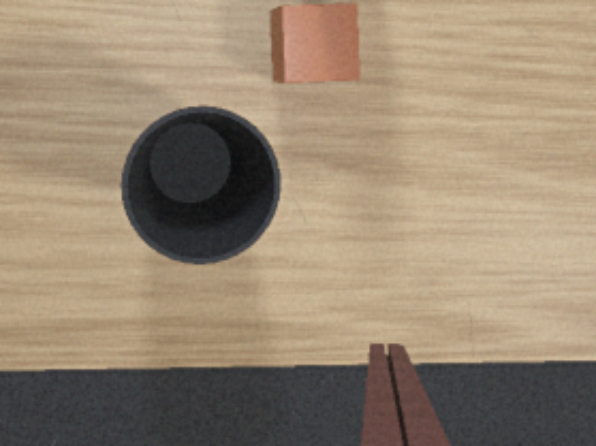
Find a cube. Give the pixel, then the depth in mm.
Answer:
(315,43), 440 mm

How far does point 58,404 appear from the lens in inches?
19.45

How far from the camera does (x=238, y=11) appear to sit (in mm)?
470

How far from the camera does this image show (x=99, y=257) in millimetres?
482

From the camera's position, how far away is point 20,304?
18.83 inches

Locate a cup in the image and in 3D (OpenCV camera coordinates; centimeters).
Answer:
(201, 184), at (-5.7, -2.3, 48.1)
